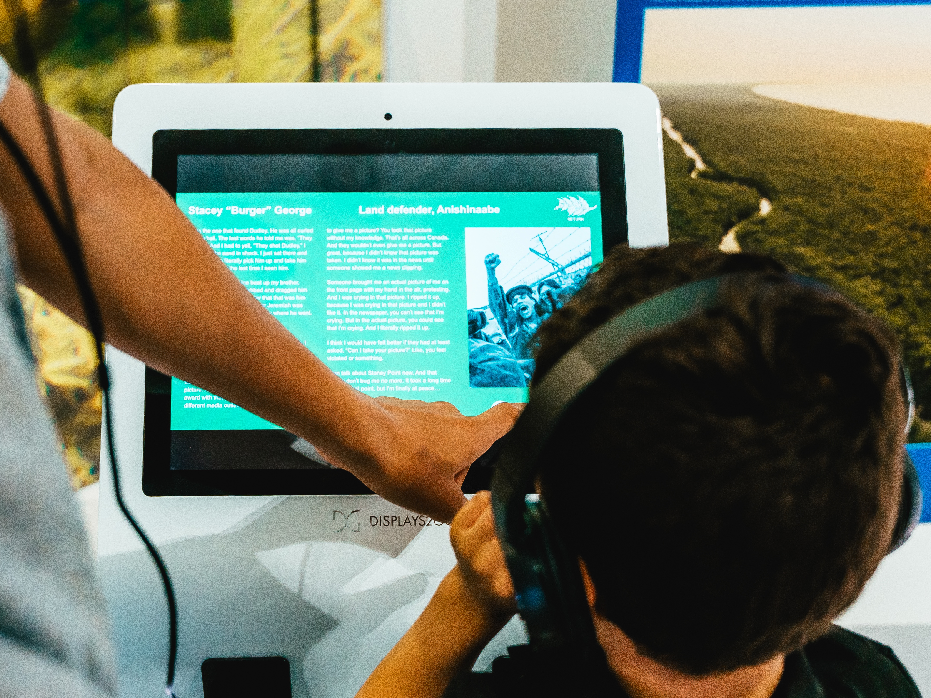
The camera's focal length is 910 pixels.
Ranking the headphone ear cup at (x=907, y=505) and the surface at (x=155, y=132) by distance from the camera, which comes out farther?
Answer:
Out of the headphone ear cup at (x=907, y=505) and the surface at (x=155, y=132), the one further from the camera is the surface at (x=155, y=132).
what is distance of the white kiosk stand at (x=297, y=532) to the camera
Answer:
From where the picture was taken, the white kiosk stand at (x=297, y=532) is about 68.0 centimetres away.
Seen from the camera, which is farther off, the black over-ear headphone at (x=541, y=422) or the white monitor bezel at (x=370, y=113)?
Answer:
Of the two, the black over-ear headphone at (x=541, y=422) and the white monitor bezel at (x=370, y=113), the farther is the white monitor bezel.
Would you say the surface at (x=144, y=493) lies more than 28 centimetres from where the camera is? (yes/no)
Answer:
Yes.
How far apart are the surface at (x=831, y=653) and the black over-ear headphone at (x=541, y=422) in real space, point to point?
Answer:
distance from the surface at (x=831, y=653) to the black over-ear headphone at (x=541, y=422) is roughly 30.8 centimetres
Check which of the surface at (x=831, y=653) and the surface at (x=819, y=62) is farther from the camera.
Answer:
Comparing the surface at (x=819, y=62) and the surface at (x=831, y=653), the more distant object is the surface at (x=819, y=62).
